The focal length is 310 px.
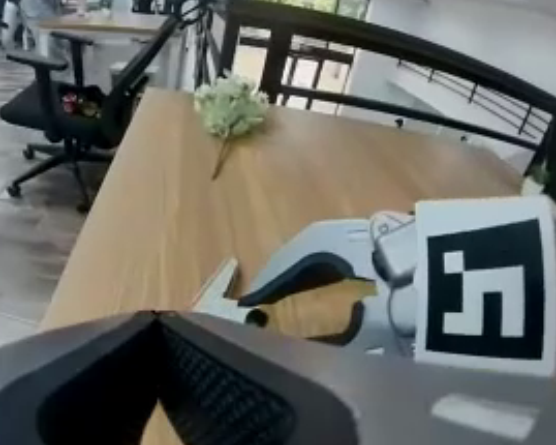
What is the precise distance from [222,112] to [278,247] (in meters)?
0.302

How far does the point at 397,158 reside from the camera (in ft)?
2.491

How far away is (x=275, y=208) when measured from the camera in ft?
1.498

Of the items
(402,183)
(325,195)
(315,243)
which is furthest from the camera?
(402,183)

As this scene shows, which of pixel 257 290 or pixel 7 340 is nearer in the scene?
pixel 257 290

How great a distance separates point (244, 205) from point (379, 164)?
38.0 cm

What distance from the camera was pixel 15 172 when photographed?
1.311 meters

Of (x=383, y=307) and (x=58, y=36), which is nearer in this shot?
(x=383, y=307)

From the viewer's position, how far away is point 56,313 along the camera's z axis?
8.85 inches

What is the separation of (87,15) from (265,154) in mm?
2232

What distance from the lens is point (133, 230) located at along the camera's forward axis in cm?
33.4

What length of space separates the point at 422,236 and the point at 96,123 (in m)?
1.371

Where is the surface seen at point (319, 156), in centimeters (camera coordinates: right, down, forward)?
(8.5, -12.9, 63.8)

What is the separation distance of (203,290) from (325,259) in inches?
5.42

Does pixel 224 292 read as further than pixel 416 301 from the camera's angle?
Yes

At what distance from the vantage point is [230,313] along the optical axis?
9.87 inches

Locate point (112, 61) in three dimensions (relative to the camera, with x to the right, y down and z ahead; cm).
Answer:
(-150.2, -154.7, 241.3)

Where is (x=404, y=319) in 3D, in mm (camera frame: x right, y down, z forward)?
(71, 54, 181)

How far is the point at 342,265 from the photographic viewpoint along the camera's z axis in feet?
0.707

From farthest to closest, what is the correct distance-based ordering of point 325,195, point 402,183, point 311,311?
1. point 402,183
2. point 325,195
3. point 311,311

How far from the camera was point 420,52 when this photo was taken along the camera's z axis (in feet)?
3.100

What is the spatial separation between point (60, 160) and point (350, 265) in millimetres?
1627

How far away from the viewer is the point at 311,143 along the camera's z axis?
0.677 metres
